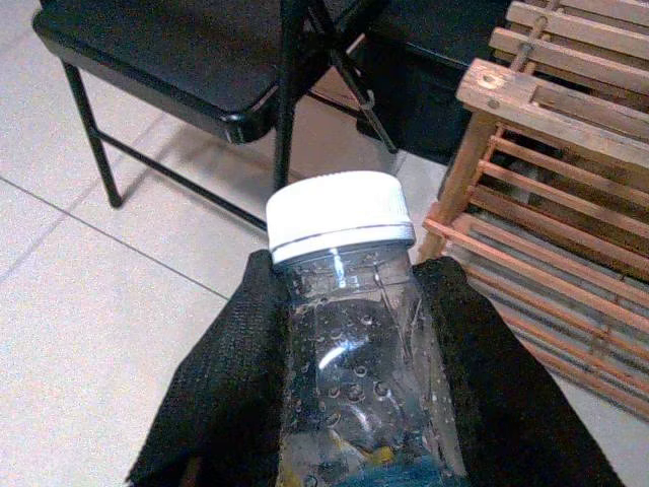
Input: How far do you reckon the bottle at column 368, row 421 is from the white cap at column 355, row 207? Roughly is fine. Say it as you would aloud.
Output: four centimetres
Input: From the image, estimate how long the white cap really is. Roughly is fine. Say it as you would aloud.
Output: three centimetres
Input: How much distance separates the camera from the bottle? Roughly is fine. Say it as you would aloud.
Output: eight centimetres
